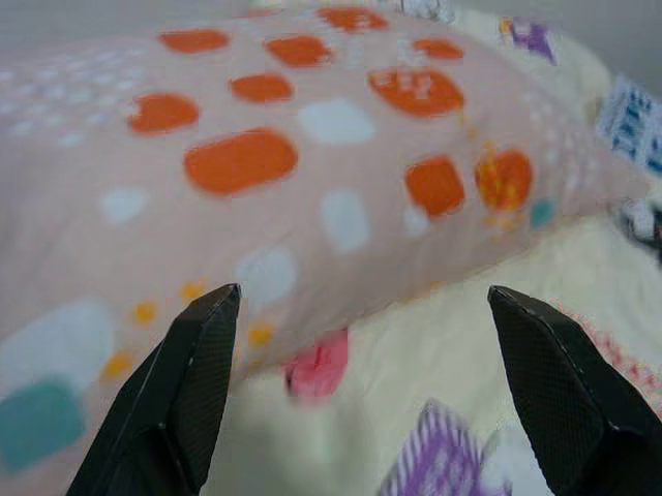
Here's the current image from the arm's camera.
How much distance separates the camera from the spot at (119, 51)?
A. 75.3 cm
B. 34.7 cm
B
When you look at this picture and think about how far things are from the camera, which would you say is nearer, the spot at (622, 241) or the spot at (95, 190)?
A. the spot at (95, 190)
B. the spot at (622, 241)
A
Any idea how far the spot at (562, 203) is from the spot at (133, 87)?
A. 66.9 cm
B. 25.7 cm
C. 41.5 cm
C
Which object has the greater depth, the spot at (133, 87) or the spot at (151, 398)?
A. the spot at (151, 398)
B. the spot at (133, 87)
B
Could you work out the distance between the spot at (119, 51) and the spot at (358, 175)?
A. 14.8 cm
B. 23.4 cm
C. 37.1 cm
B
